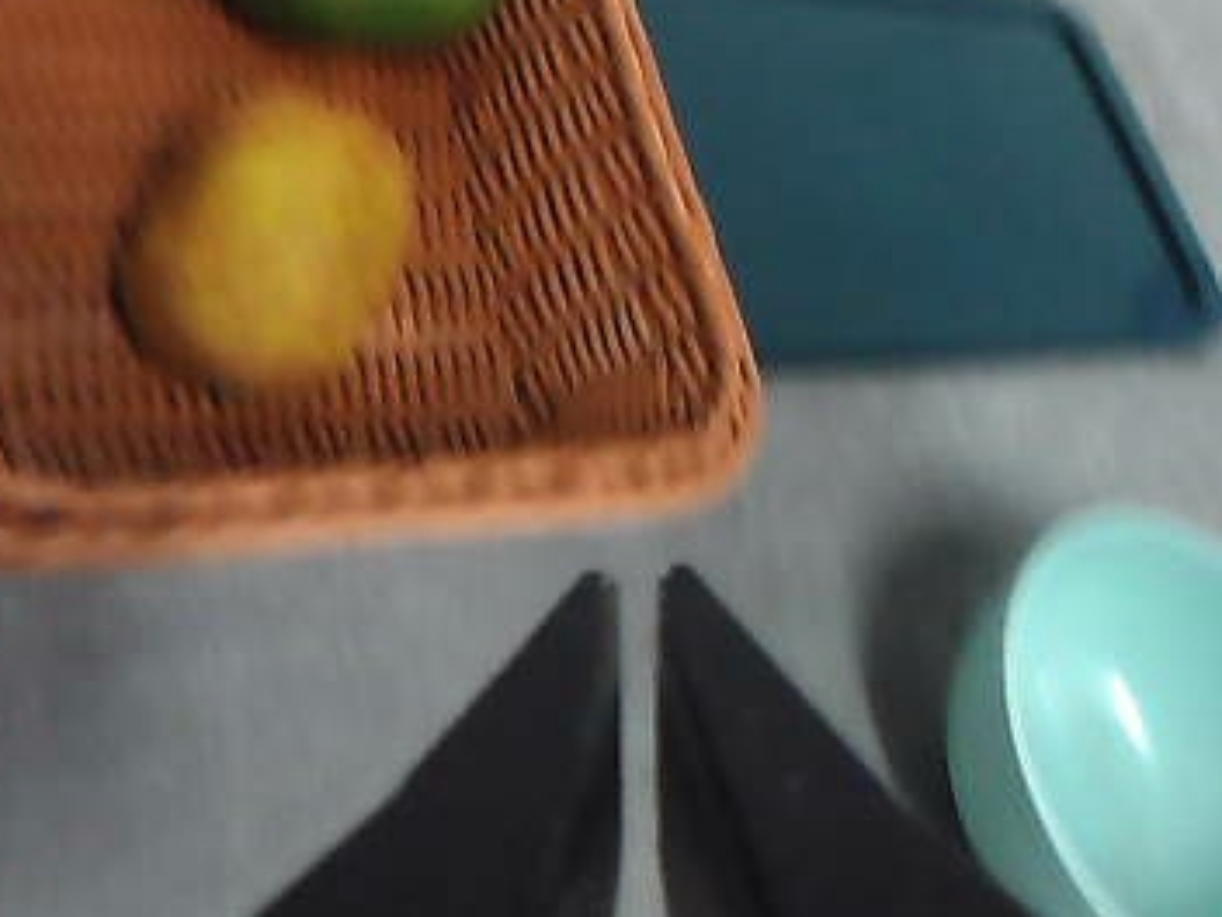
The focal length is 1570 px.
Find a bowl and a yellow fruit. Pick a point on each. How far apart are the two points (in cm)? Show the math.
Bowl: at (1157, 748), depth ≈ 43.9 cm
Yellow fruit: at (262, 255), depth ≈ 33.6 cm
Difference in the image plane ≈ 26.3 cm
Depth difference = 43.9 - 33.6 = 10.3 cm
Total distance = √(difference in the image plane² + depth difference²) = √(26.3² + 10.3²) = 28.2 cm
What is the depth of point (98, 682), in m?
0.328
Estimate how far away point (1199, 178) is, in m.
0.622
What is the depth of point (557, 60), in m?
0.421
